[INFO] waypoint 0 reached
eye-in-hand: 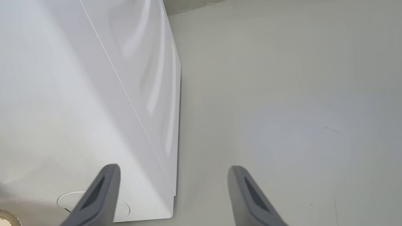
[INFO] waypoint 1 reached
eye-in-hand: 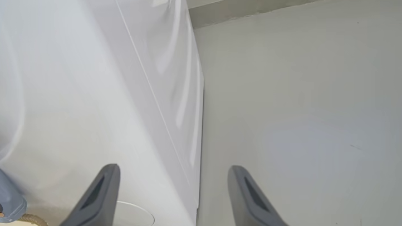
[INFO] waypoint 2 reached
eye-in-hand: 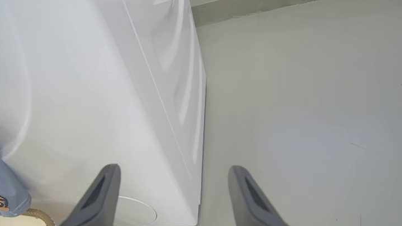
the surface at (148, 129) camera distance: 0.26 m
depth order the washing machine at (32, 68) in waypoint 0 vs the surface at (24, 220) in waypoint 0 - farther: the surface at (24, 220) in waypoint 0
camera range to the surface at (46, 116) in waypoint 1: 0.24 m
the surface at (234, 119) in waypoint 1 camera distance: 0.58 m
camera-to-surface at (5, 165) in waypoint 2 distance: 0.31 m
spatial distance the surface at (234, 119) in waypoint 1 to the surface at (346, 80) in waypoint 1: 0.23 m
